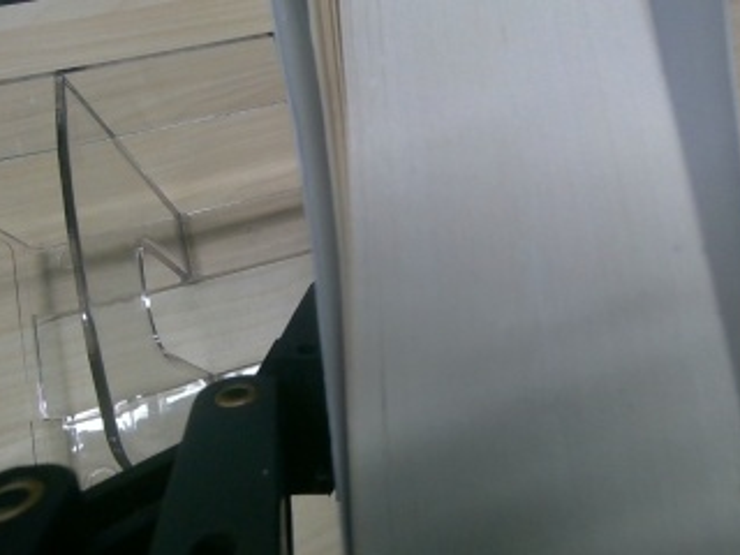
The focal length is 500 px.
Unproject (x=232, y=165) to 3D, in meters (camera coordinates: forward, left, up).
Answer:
(0.317, 0.084, 0.069)

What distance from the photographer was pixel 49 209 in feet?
1.000

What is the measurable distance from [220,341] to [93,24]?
0.235 meters

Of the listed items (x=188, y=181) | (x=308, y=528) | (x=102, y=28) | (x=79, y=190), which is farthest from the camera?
(x=102, y=28)

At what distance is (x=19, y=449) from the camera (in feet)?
0.877

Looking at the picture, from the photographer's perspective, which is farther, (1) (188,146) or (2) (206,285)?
(1) (188,146)

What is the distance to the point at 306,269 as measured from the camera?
11.77 inches

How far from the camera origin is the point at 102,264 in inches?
7.04

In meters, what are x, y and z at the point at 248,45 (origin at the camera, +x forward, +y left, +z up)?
(0.193, 0.045, 0.088)

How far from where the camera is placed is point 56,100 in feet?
0.604

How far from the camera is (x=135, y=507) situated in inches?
2.91

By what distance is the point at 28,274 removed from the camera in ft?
0.964

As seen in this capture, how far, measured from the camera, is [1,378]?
0.909 ft

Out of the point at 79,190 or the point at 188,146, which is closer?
the point at 79,190

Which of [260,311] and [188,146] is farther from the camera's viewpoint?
[188,146]

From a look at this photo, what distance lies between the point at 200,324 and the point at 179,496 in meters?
0.236

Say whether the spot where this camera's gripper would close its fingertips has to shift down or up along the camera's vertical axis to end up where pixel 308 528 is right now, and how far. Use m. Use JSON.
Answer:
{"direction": "down", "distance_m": 0.121}

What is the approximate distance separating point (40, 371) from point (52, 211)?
92 mm

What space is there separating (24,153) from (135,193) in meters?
0.042

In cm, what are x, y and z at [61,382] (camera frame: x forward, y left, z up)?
(27.7, 16.2, -5.6)

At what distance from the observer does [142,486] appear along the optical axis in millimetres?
75

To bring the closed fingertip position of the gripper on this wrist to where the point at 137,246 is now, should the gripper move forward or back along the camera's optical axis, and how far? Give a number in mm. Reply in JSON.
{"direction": "forward", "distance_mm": 110}

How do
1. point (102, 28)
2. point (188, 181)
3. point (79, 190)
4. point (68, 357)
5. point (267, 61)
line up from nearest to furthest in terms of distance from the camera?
1. point (79, 190)
2. point (267, 61)
3. point (68, 357)
4. point (188, 181)
5. point (102, 28)

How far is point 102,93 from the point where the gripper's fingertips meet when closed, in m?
0.166

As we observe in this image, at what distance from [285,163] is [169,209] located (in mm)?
73

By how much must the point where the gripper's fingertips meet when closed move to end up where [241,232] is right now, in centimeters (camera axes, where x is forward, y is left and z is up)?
(19.2, 9.4, 3.4)

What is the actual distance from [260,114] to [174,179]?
0.067m
